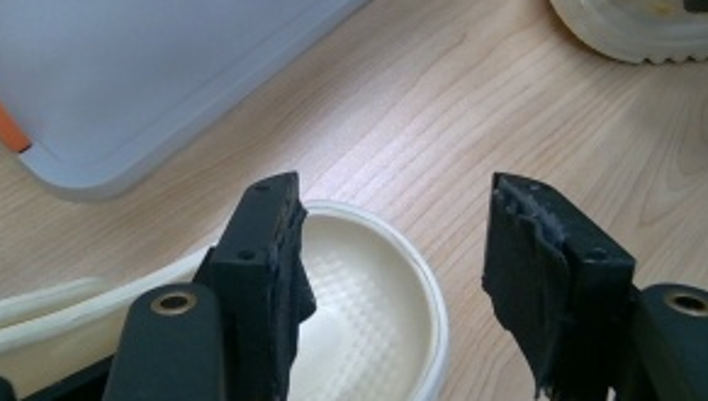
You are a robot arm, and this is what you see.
[request] For my depth test, please say which of pixel (439,6) and pixel (298,83) is the farther object.
[reply] Pixel (439,6).
[request] Which lies at a shorter distance from the camera: pixel (658,13) or pixel (190,105)?
[reply] Pixel (190,105).
[request] Is the camera more than 14 cm away from pixel (485,74)?
[reply] Yep.
[request] Is pixel (436,142) less than 50 cm out from the lens?
[reply] Yep.
[request] Depth estimate for pixel (553,100), please.
[reply] 27.7 cm.
